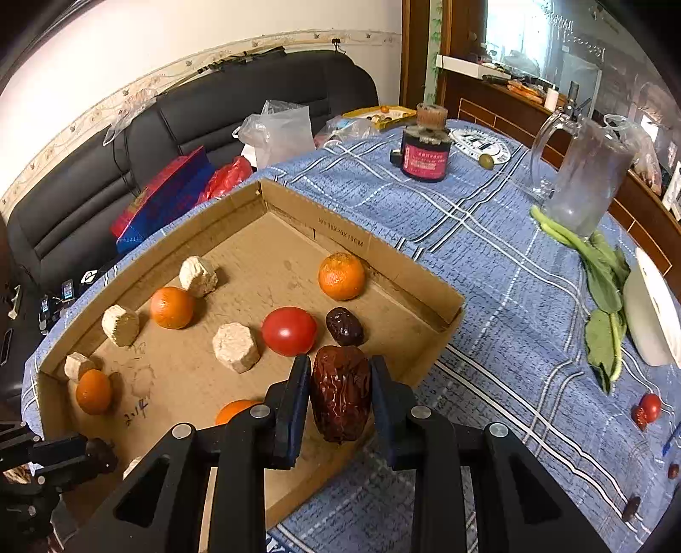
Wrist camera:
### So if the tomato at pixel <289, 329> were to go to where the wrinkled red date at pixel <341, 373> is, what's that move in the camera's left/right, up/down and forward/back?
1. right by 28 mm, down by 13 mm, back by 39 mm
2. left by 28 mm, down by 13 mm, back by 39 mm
1. right by 28 mm, down by 13 mm, back by 39 mm

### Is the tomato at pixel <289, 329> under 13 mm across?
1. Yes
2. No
2. No

